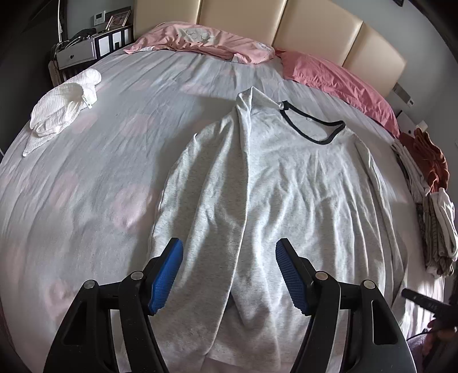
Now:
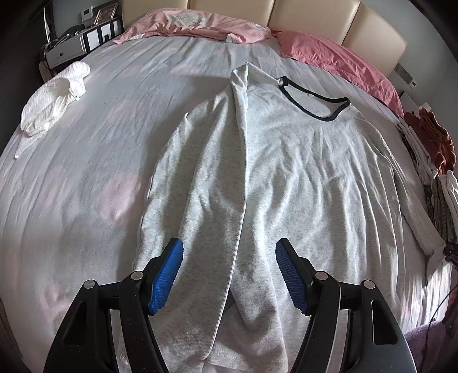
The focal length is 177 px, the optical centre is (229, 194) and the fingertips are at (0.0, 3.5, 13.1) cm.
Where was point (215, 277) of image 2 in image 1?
[218, 281]
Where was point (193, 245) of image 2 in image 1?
[199, 253]
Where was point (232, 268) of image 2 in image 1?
[233, 273]
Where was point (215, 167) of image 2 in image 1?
[220, 186]
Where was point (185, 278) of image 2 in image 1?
[191, 282]
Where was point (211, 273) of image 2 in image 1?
[215, 277]
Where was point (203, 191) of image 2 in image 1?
[209, 206]
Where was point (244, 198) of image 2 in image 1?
[245, 214]
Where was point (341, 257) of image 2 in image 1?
[330, 269]
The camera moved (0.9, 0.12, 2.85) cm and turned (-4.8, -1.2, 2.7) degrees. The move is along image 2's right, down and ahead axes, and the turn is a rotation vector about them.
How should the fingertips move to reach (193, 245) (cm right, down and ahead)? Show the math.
Match in image 1: (199, 253)
Lens distortion: small
Corrected for the turn = (199, 253) rotated by (4.8, 1.2, -2.7) degrees = (206, 238)
Disparity in x = 206 - 193 = 13 px
Pixels from centre = 206 - 229 = -23 px
Depth = (focal length * move right - pixels from centre * move ahead) / disparity = (177 * 0.9 - (-23) * 2.85) / 13 = (159.3 - (-65.55)) / 13 = 224.85 / 13 = 17.3 cm
Right of the camera ~ -3.7 cm
Down from the camera ~ 5.2 cm
From the fingertips = (right, down, depth) - fingertips = (-3.7, 5.2, 17.3) - (0.0, 3.5, 13.1) = (-3.7, 1.7, 4.2) cm
Between the fingers? no
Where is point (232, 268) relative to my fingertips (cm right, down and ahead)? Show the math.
Match in image 1: (233, 273)
Lens distortion: too large to triangulate
Depth ~ 15.1 cm
Right of the camera ~ 0.3 cm
Down from the camera ~ 6.7 cm
From the fingertips = (right, down, depth) - fingertips = (0.3, 6.7, 15.1) - (0.0, 3.5, 13.1) = (0.3, 3.2, 2.0) cm
Between the fingers? no
